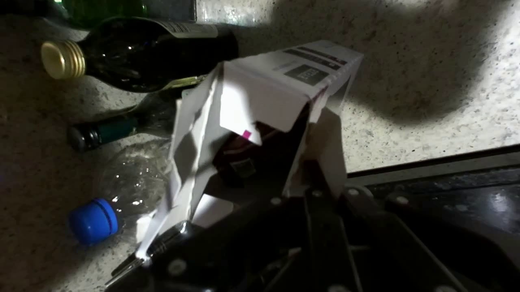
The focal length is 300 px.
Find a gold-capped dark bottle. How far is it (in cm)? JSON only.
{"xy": [142, 52], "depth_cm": 32.3}
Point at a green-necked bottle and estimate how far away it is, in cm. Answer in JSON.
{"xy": [119, 127], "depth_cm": 33.8}
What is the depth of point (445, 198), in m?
0.329
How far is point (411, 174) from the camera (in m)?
0.354
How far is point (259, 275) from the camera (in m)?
0.113
